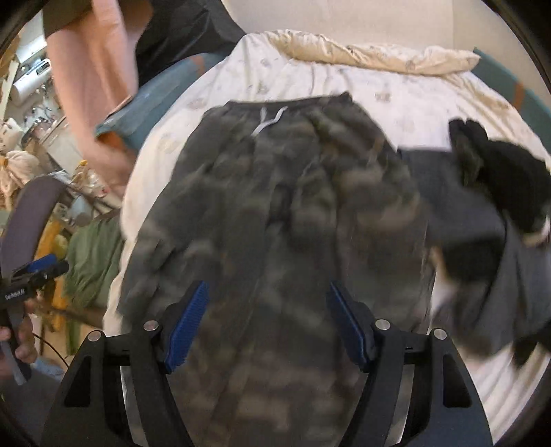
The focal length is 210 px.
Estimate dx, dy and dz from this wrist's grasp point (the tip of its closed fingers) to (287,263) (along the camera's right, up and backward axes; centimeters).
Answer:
(2.4, -1.0, -15.3)

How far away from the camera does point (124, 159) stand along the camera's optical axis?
61.5cm

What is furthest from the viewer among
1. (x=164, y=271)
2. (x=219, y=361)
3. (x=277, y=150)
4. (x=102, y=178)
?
(x=102, y=178)

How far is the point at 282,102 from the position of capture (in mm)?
459

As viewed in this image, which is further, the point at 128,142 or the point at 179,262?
the point at 128,142

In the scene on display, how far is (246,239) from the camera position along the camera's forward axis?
11.40 inches

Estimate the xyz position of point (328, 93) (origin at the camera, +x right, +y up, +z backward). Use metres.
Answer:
(0.179, 0.412, -0.529)

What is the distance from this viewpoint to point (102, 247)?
1.381 ft

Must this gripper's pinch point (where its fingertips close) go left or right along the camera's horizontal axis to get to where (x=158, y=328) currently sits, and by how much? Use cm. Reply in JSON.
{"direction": "left", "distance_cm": 4.7}

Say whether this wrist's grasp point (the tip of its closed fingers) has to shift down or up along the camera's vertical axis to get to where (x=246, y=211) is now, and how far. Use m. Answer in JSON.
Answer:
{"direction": "up", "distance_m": 0.063}

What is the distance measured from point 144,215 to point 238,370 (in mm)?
351

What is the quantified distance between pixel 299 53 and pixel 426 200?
2.822 feet

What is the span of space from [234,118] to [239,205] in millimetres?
264

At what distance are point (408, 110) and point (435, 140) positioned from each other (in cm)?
13.5

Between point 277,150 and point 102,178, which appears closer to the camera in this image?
point 277,150

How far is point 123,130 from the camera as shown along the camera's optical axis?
35.4cm

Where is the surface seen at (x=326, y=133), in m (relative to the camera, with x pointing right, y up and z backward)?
(0.113, 0.187, -0.377)

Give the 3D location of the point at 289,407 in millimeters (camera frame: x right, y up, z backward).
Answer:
(25, -221, -193)

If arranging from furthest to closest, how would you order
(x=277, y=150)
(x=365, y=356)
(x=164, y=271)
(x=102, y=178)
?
(x=102, y=178) > (x=277, y=150) > (x=164, y=271) > (x=365, y=356)

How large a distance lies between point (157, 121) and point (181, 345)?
1.817 feet

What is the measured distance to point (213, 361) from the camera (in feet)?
0.76

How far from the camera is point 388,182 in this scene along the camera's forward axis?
11.19 inches

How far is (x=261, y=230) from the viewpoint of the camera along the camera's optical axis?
0.982ft

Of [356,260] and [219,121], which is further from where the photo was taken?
[219,121]

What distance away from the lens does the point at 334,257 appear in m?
0.27

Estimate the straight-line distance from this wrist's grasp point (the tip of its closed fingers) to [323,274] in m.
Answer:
0.16

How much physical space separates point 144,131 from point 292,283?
0.47 m
